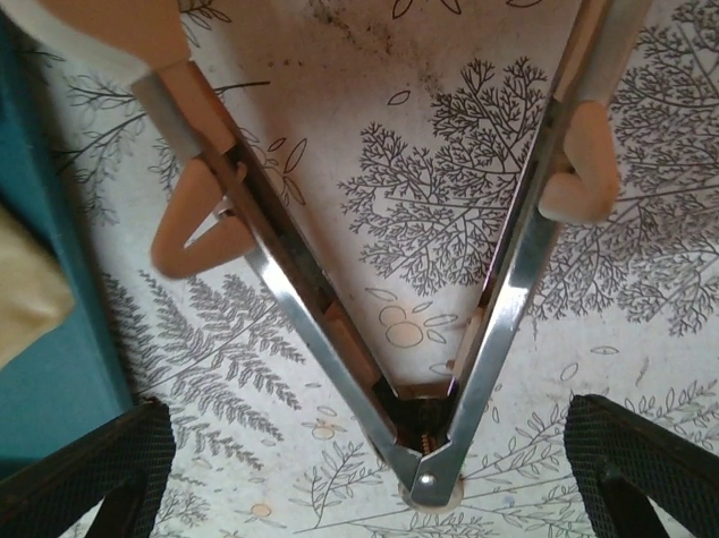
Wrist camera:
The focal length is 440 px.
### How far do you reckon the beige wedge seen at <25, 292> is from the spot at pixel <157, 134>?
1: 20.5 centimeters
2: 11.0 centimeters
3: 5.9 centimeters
3

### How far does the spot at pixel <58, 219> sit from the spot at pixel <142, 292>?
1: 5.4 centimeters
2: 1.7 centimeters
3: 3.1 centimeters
3

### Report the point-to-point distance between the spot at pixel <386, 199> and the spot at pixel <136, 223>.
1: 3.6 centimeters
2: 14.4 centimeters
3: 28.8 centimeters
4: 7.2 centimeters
4

